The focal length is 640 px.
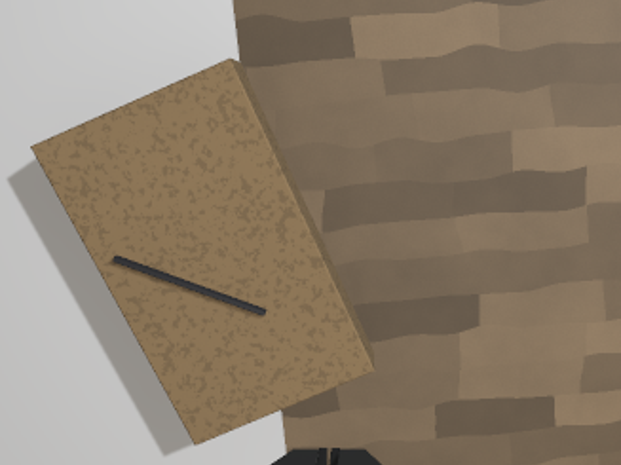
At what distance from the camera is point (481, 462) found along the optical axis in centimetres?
32.6

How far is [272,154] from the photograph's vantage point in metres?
0.277

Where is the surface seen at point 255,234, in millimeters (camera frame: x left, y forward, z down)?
(23, 284, 1)

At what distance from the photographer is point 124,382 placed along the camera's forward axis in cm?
33.0

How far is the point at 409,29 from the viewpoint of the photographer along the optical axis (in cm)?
28.7

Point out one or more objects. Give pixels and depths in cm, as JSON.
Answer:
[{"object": "box", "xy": [219, 232], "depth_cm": 28.5}]

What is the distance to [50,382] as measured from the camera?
333mm

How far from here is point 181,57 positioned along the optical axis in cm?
29.8

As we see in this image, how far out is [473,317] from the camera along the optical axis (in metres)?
0.311

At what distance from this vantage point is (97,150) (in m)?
0.282
